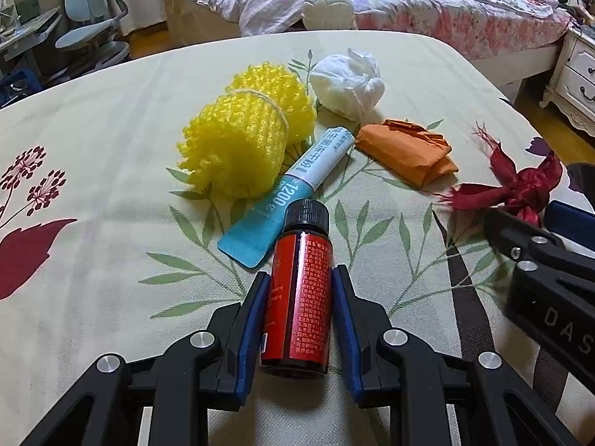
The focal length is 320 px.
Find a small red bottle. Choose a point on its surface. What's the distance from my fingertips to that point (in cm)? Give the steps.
Where the fingertips would meet: pixel (297, 283), depth: about 13.1 cm
Small red bottle: pixel (297, 311), depth: about 9.7 cm
Ahead = object depth - fingertip depth = 9.7 - 13.1 = -3.4 cm
Right of the fingertips: about 0.0 cm
Down from the fingertips: about 0.1 cm
Total distance = sqrt(ahead^2 + right^2 + down^2) = sqrt((-3.4)^2 + 0.0^2 + 0.1^2) = 3.4 cm
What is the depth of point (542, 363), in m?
0.097
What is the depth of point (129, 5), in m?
1.985
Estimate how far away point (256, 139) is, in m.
0.136
